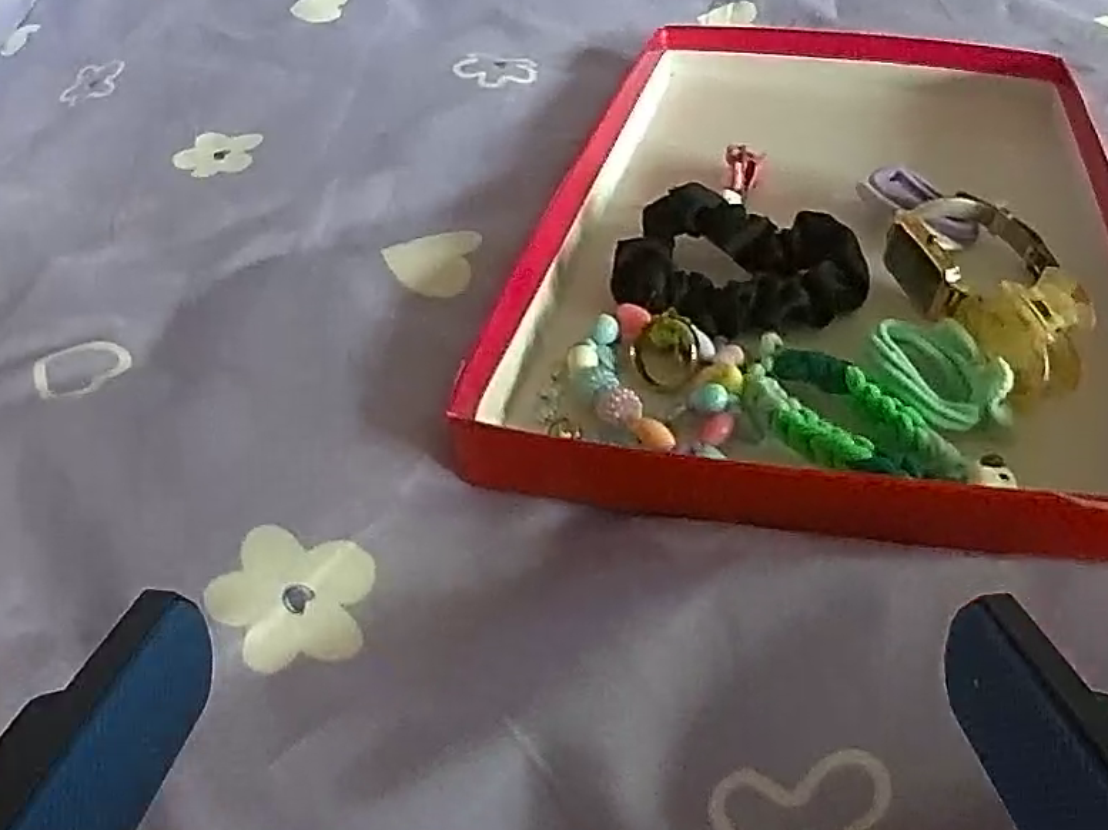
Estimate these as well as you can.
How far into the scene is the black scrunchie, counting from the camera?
roughly 28.1 cm
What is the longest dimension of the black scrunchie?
roughly 8.5 cm
